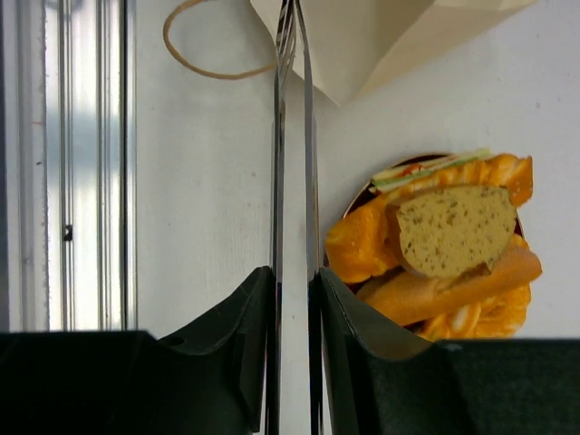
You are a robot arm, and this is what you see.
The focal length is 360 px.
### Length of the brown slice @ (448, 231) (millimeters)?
I'd say 112 millimeters.

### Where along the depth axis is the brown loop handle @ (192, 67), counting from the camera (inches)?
The brown loop handle @ (192, 67) sits about 13.7 inches away.

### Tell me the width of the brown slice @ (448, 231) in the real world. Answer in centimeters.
7.9 centimeters

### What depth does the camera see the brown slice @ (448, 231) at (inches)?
12.4 inches from the camera.

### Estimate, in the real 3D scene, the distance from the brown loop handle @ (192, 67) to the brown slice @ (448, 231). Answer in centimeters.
Close to 28.8 centimeters.

